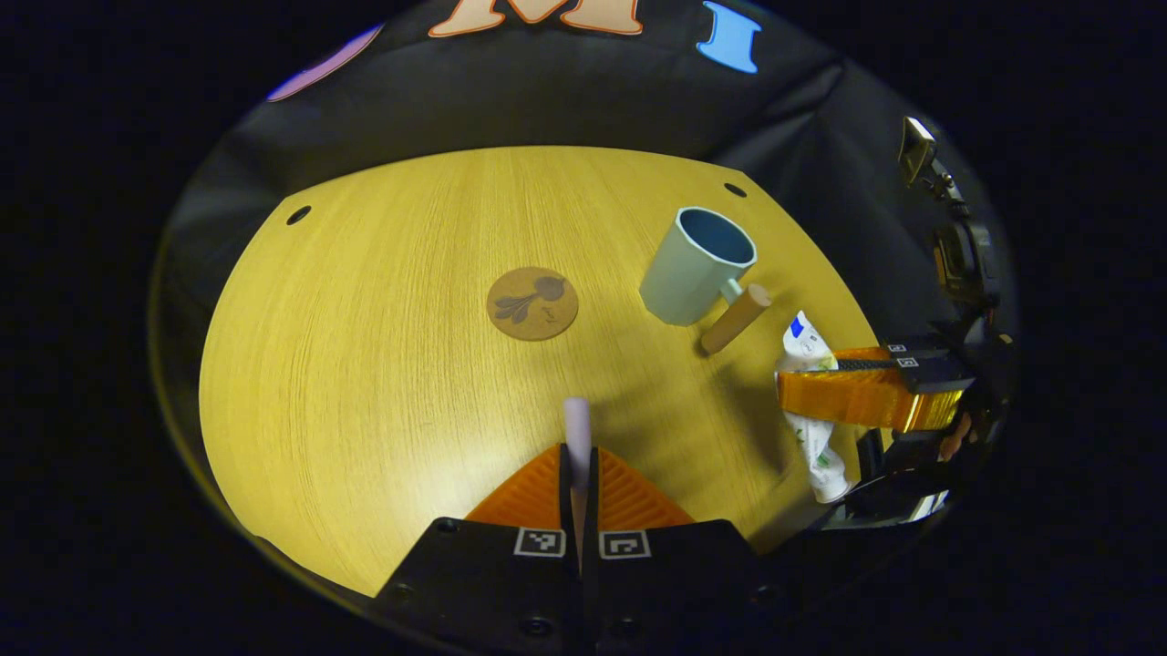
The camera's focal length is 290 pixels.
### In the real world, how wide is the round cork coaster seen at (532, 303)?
8.2 centimetres.

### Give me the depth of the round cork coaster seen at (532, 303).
25.6 centimetres.

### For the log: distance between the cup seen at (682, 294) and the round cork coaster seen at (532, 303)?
13.1 centimetres.

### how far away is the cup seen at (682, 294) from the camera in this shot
23.4 centimetres.

